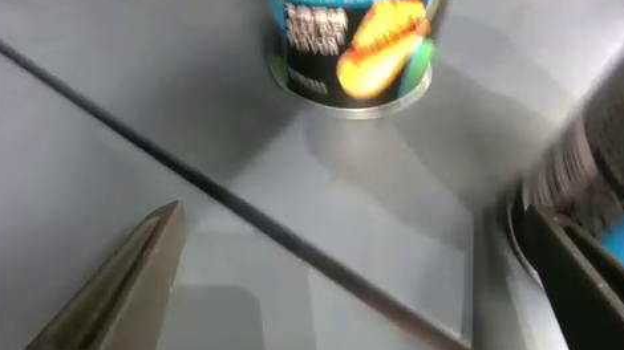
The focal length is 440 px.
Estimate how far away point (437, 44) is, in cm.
19.5
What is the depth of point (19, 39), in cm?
18.8
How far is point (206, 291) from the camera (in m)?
0.136
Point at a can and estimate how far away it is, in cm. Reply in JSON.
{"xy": [353, 37], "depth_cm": 14.3}
